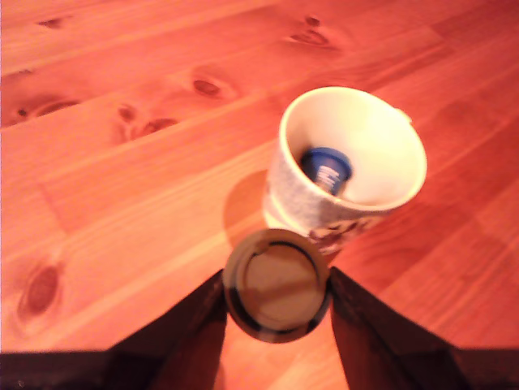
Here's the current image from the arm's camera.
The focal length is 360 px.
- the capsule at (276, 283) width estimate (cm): 3.3
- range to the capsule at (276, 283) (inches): 4.6
